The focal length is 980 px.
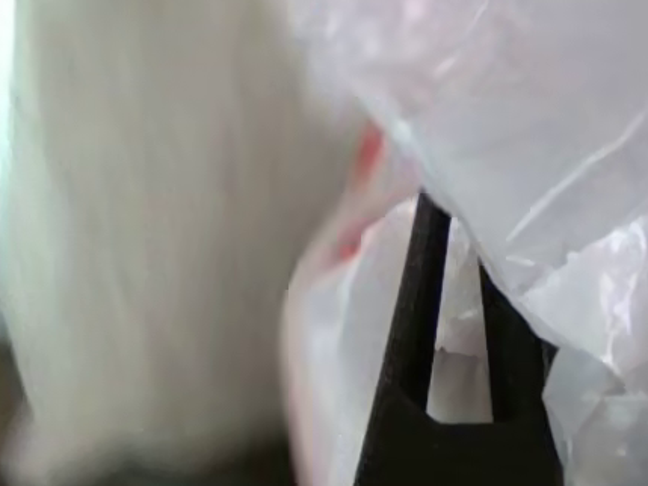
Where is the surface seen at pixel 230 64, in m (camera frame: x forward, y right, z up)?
(0.749, -0.070, 0.137)

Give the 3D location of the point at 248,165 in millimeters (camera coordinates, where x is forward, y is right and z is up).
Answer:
(757, -56, 60)

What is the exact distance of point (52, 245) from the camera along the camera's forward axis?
104.8 centimetres

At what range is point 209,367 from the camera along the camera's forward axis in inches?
33.99

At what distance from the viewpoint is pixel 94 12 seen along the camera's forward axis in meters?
0.89

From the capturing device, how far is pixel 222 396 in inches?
33.74

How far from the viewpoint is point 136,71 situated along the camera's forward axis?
2.797 feet

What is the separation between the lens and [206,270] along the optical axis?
83.4 centimetres

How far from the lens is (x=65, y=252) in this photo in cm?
102.7

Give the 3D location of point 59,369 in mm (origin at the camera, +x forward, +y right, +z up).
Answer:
(1106, -281, -133)

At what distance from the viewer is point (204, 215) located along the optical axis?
0.82 m

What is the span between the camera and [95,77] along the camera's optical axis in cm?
90.4
